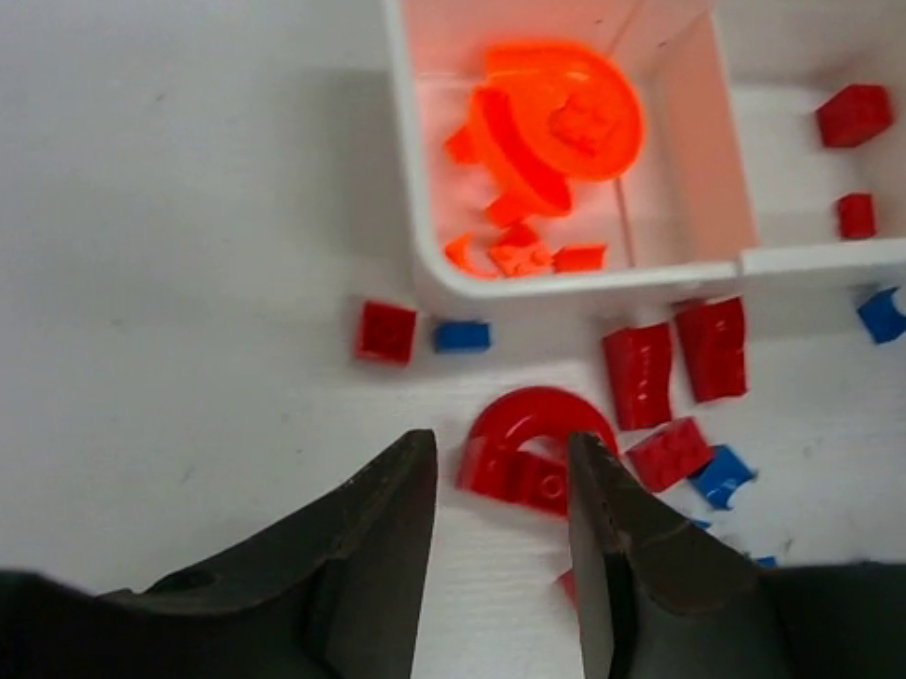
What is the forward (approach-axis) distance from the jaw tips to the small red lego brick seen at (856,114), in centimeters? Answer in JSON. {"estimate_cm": 15.9}
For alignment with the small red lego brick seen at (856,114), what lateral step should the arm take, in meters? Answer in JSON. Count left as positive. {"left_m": -0.124}
